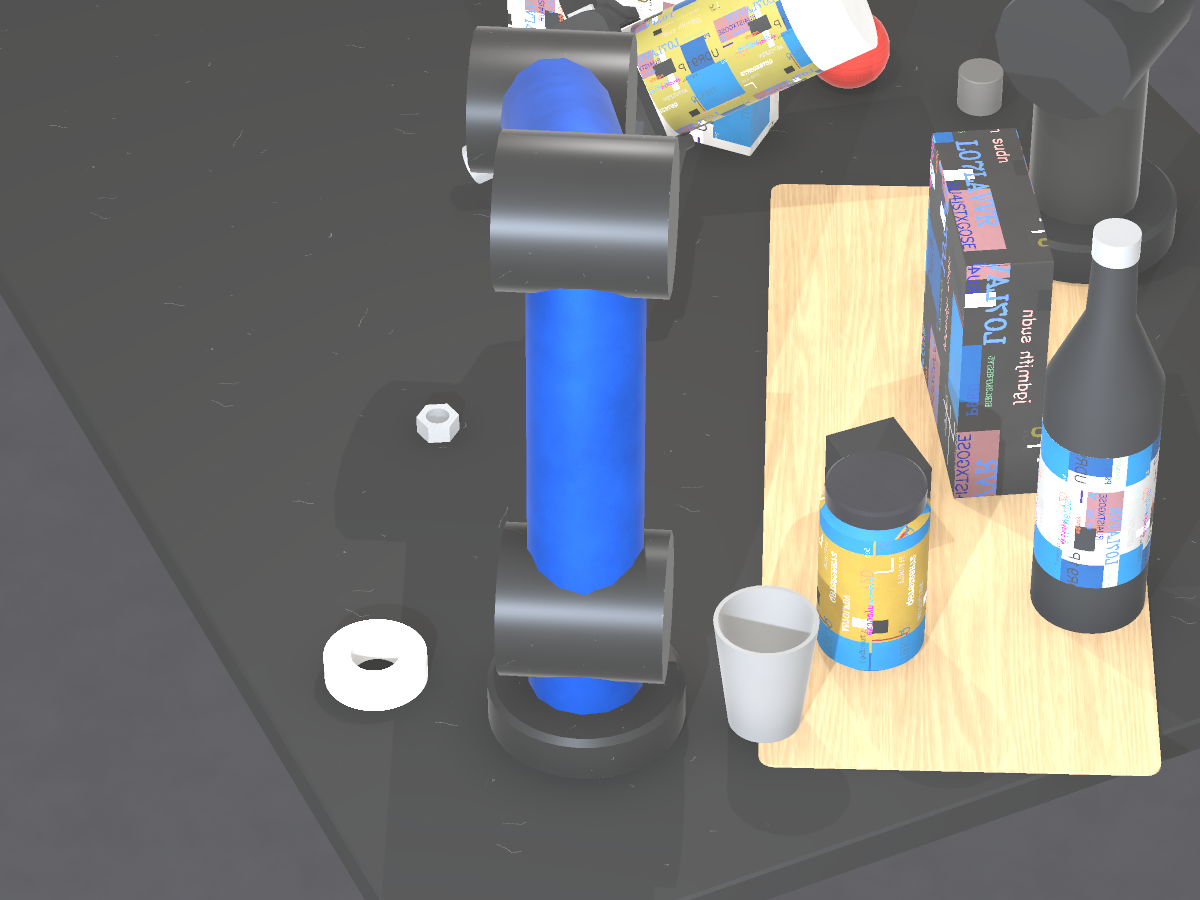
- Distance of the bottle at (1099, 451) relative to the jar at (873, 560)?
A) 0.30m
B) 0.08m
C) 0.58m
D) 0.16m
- D
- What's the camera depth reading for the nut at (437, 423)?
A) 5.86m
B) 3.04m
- B
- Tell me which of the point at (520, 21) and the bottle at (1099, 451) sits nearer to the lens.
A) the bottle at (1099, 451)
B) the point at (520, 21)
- A
